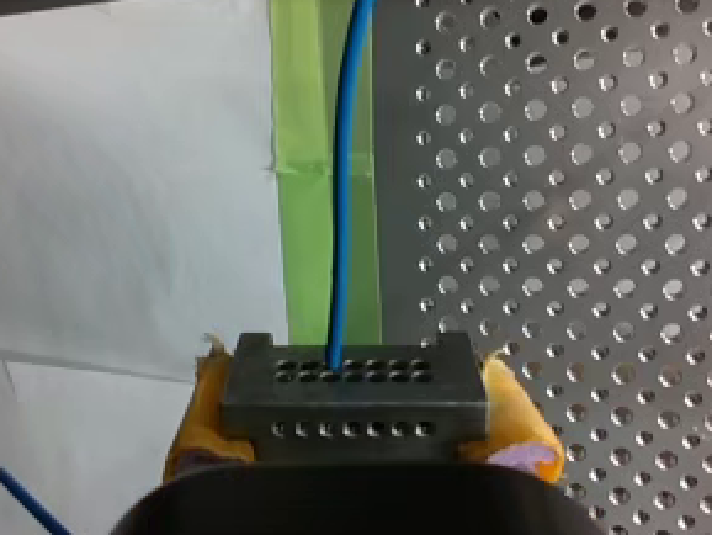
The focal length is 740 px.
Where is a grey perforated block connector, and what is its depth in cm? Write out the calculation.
Location: (353, 395)
Edge pixels: (222, 398), (484, 398)
Size in the image = 484 - 222 = 262 px
Actual size ≈ 4.1 cm
Depth = focal length · actual size / size in the image = 740 · 4.1 / 262 = 11.6 cm
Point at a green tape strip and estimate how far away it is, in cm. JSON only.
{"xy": [301, 154], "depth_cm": 36.6}
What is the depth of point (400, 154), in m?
0.353
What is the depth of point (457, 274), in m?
0.356
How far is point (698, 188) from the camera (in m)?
0.320
